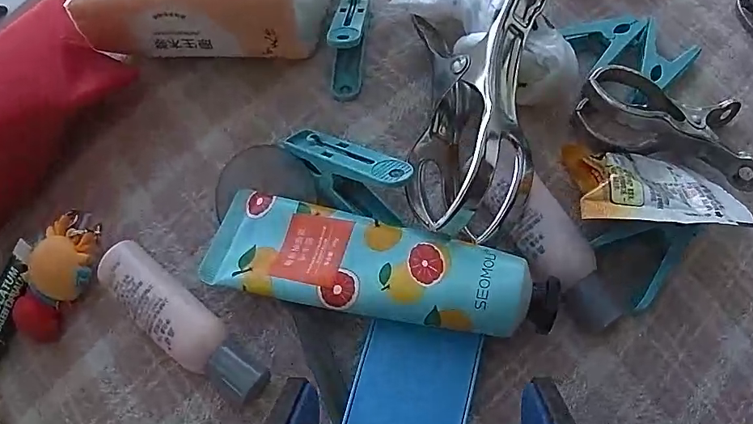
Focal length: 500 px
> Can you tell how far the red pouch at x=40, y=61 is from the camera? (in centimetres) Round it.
15 centimetres
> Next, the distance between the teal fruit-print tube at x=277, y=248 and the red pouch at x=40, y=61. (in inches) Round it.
6 inches
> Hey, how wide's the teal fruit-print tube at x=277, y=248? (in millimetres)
28 millimetres
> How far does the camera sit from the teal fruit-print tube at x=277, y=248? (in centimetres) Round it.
16 centimetres
